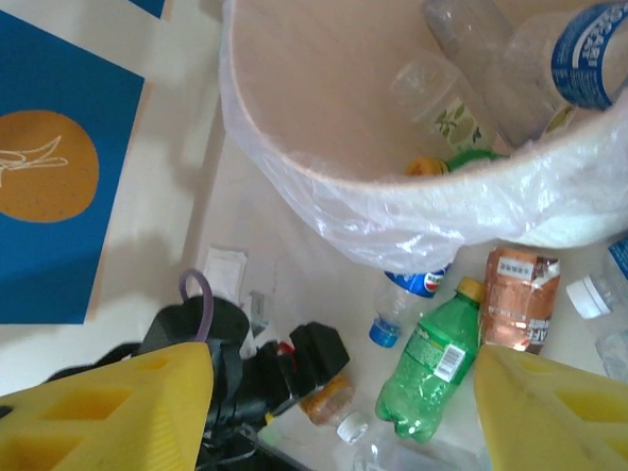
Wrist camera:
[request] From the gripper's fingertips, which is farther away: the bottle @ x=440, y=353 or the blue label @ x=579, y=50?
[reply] The bottle
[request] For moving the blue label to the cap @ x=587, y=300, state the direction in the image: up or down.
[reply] Down
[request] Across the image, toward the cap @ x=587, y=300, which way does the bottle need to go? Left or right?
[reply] Right
